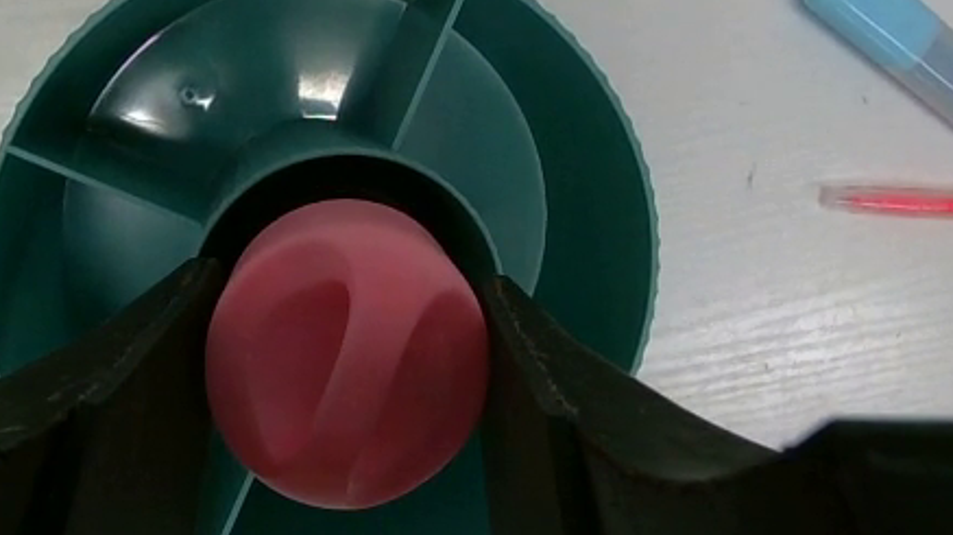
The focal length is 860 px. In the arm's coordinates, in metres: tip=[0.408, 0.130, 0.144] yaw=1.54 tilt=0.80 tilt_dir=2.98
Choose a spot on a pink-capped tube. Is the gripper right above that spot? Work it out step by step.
Pink-capped tube: at (345, 365)
Where the gripper would land: (346, 289)
Gap right in the picture ≈ -0.003 m
Gap up in the picture ≈ -0.005 m
Picture right, in the arm's axes = (cos(yaw), sin(yaw)) = (cos(1.54), sin(1.54)) = (0.031, 1.000)
Picture up, in the arm's axes = (-sin(yaw), cos(yaw)) = (-1.000, 0.031)
Move = gap right × picture right + gap up × picture up = -0.003 × (0.031, 1.000) + (-0.005) × (-1.000, 0.031) = (0.005, -0.003) m
New position = tip + move = (0.408, 0.130) + (0.005, -0.003) = (0.413, 0.127) m
Length of the move = √(0.005² + (-0.003)²) = 0.006 m
Lined up (within 0.02 m)? 0.006 < 0.02, so yes
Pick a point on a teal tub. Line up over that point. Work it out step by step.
Teal tub: at (589, 197)
Where the gripper would land: (346, 289)
Gap right in the picture ≈ 0.068 m
Gap up in the picture ≈ 0.010 m
Picture right, in the arm's axes = (cos(yaw), sin(yaw)) = (cos(1.54), sin(1.54)) = (0.031, 1.000)
Picture up, in the arm's axes = (-sin(yaw), cos(yaw)) = (-1.000, 0.031)
Move = gap right × picture right + gap up × picture up = 0.068 × (0.031, 1.000) + 0.010 × (-1.000, 0.031) = (-0.008, 0.068) m
New position = tip + move = (0.408, 0.130) + (-0.008, 0.068) = (0.400, 0.198) m
Length of the move = √((-0.008)² + 0.068²) = 0.068 m
Lined up before moving (within 0.02 m)? 0.068 ≥ 0.02, so no
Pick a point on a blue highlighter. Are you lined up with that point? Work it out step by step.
Blue highlighter: at (932, 60)
Where the gripper would land: (346, 289)
Gap right in the picture ≈ 0.209 m
Gap up in the picture ≈ 0.051 m
Picture right, in the arm's axes = (cos(yaw), sin(yaw)) = (cos(1.54), sin(1.54)) = (0.031, 1.000)
Picture up, in the arm's axes = (-sin(yaw), cos(yaw)) = (-1.000, 0.031)
Move = gap right × picture right + gap up × picture up = 0.209 × (0.031, 1.000) + 0.051 × (-1.000, 0.031) = (-0.045, 0.211) m
New position = tip + move = (0.408, 0.130) + (-0.045, 0.211) = (0.363, 0.341) m
Length of the move = √((-0.045)² + 0.211²) = 0.216 m
Lined up (within 0.02 m)? 0.216 ≥ 0.02, so no
